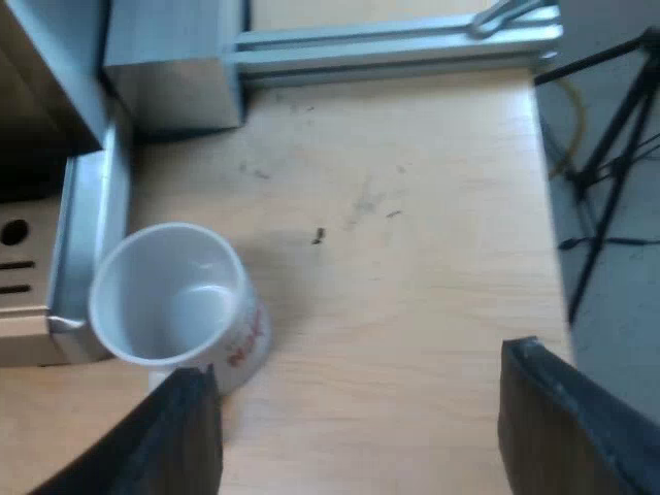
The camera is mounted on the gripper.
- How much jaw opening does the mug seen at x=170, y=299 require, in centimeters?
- 8.0 cm
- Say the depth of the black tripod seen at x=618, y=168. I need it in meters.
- 1.038 m
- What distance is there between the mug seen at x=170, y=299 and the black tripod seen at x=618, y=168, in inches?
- 33.7 in
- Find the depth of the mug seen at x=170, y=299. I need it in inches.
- 16.5 in
